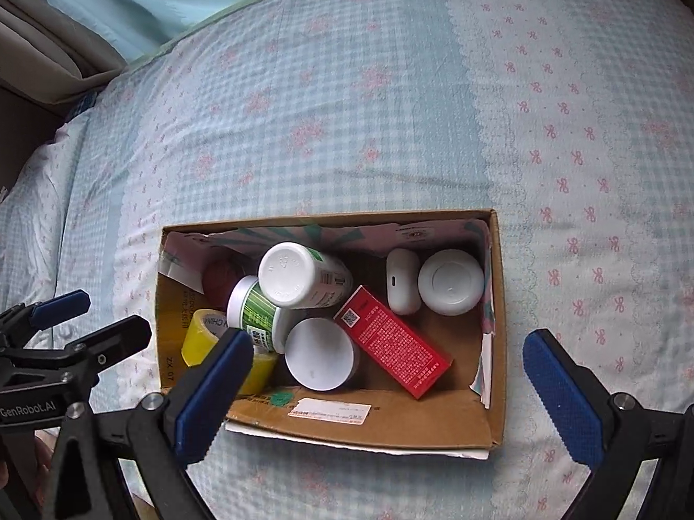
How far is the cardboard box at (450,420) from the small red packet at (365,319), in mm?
~111 mm
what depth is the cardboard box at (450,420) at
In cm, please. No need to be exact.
~21 cm
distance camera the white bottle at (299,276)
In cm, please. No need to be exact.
~22 cm
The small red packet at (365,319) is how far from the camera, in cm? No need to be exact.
~27 cm
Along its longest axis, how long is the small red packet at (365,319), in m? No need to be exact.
~0.10 m
